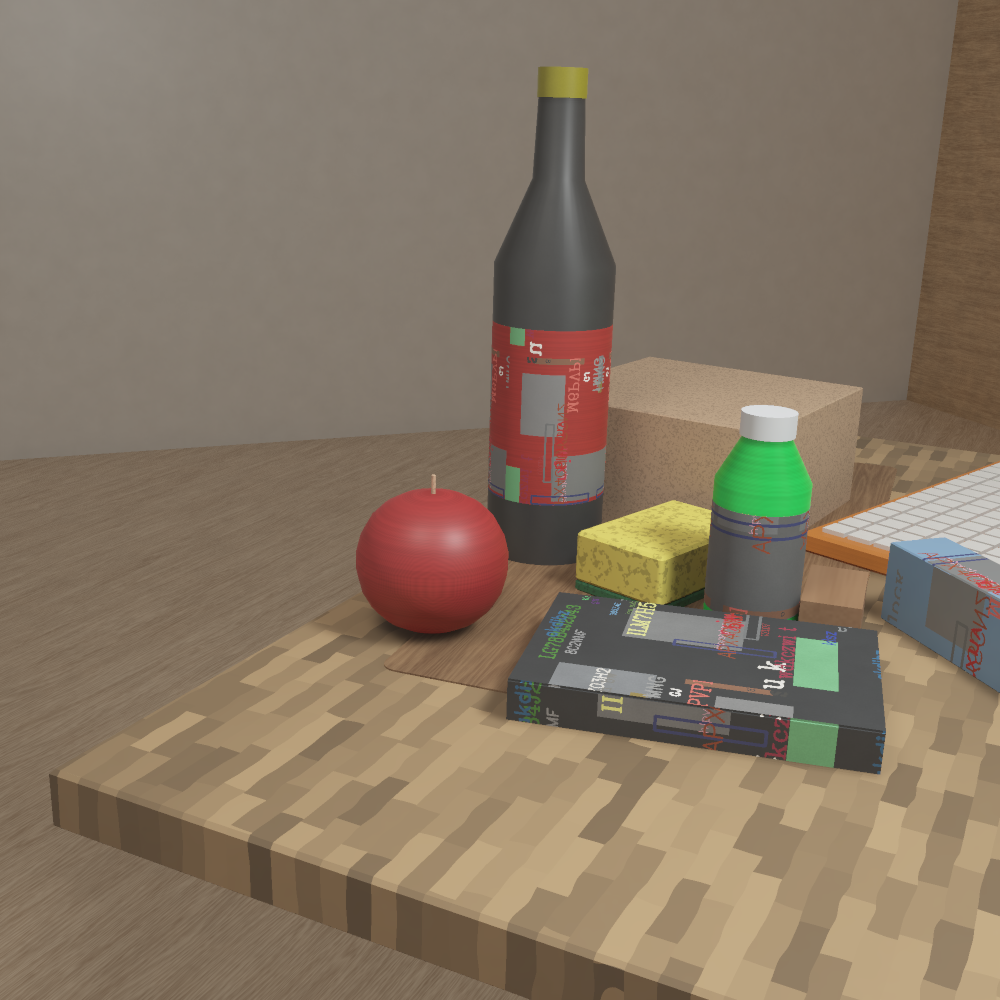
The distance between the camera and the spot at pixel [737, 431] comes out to 77.9 cm.
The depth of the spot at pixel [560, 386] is 74.9 cm.
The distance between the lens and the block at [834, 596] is 67.3 cm.
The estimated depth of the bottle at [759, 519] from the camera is 64.8 cm.
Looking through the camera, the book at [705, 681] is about 57.9 cm away.
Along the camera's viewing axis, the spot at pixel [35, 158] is 360.3 cm out.
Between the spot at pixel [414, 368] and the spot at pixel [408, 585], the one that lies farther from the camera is the spot at pixel [414, 368].
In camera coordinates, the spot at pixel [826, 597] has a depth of 67.1 cm.
